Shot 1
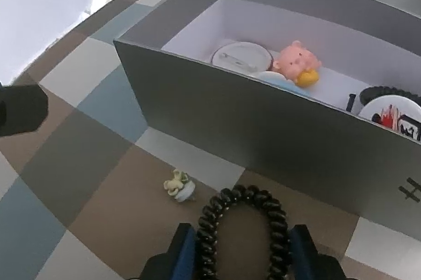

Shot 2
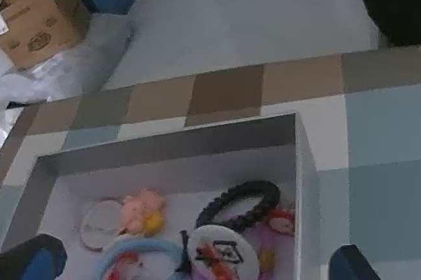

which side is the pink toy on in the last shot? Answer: left
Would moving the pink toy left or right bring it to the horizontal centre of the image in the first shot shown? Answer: left
